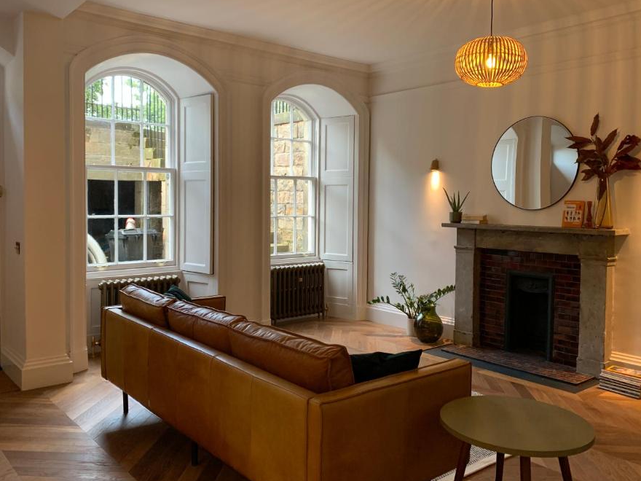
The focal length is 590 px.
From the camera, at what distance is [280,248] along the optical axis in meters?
6.93

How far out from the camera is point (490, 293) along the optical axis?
567cm

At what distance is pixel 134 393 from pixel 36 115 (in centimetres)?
214

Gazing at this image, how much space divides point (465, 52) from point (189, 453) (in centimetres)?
287

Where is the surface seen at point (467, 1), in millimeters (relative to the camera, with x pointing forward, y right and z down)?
(4539, 1124, -1828)

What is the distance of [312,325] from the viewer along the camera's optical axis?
663 cm

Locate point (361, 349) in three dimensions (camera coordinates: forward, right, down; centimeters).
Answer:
(559, 39, 102)

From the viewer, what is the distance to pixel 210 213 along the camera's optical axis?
5607 millimetres

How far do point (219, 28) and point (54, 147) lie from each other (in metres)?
1.90

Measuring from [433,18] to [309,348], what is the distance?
3539mm

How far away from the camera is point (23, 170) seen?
422 centimetres

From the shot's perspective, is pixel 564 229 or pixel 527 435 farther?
pixel 564 229

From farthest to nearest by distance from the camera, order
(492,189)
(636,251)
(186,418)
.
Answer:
(492,189), (636,251), (186,418)

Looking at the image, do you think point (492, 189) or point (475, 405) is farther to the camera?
point (492, 189)

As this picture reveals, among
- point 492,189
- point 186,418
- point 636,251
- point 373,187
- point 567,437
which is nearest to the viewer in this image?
point 567,437

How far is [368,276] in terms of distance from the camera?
687 cm

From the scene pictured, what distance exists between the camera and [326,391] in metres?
2.35

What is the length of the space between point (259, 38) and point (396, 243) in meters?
2.57

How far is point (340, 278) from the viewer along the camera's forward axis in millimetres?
6984

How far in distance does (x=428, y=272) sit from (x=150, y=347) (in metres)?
3.55

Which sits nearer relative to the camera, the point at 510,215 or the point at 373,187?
the point at 510,215

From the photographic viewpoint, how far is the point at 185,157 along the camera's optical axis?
19.2 ft

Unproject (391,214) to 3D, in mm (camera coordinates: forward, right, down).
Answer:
(6556, 782, -286)
